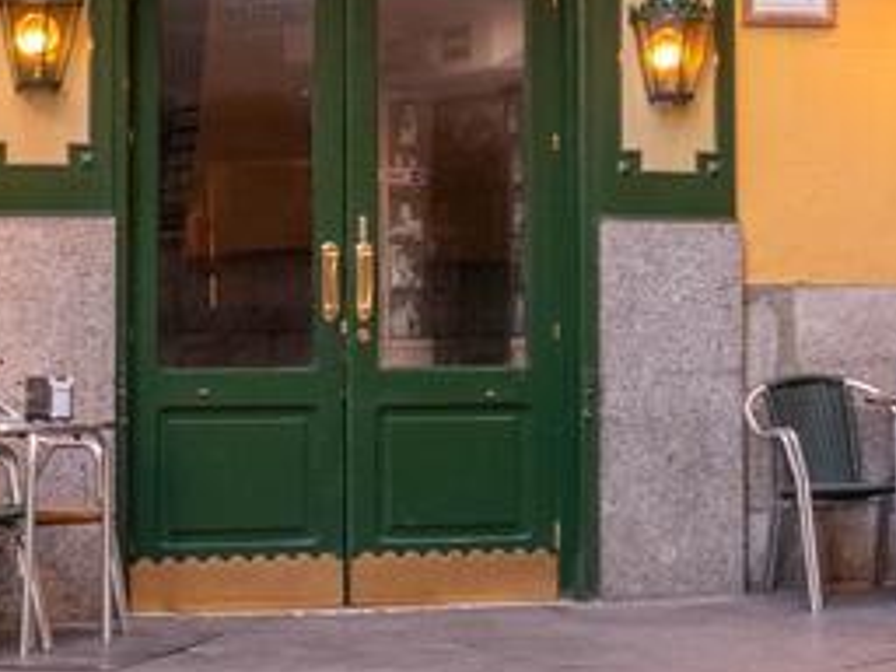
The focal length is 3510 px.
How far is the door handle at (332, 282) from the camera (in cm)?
1198.4
